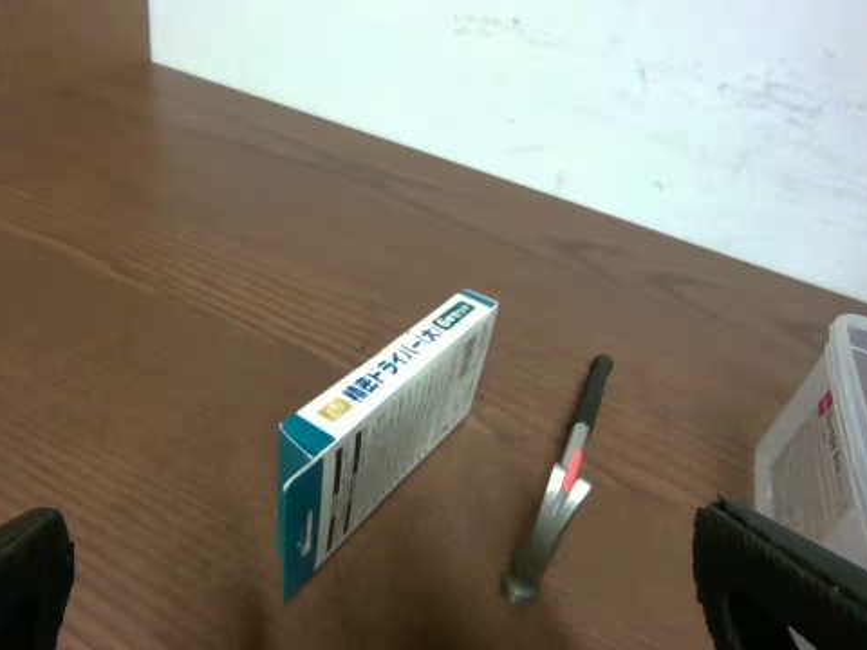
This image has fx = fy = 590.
For the fingertips to be even with the box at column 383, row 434, the arm must advance 0.13 metres.
